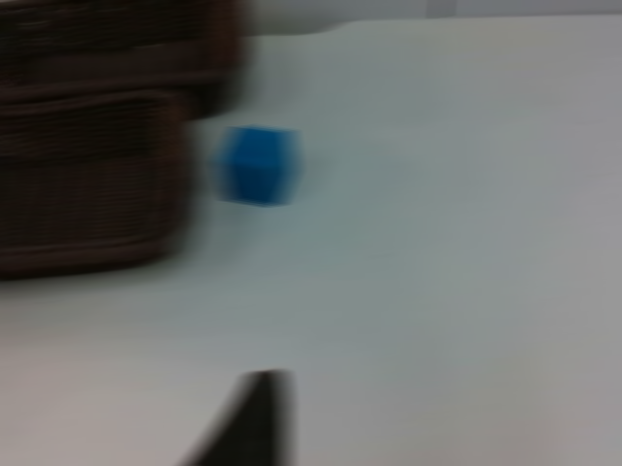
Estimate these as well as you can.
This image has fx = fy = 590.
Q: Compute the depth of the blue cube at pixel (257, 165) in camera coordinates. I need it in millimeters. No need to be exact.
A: approx. 503 millimetres
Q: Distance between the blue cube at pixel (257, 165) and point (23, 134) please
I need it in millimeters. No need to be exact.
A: approx. 234 millimetres
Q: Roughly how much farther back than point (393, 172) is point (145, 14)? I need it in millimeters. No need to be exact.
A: approx. 125 millimetres
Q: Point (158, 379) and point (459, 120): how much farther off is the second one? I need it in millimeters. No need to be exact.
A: approx. 162 millimetres
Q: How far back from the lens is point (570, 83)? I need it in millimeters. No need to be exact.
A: approx. 621 millimetres
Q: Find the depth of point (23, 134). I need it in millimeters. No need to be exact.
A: approx. 561 millimetres
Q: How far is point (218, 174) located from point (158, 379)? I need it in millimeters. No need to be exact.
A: approx. 218 millimetres
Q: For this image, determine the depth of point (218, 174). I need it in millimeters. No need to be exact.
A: approx. 571 millimetres
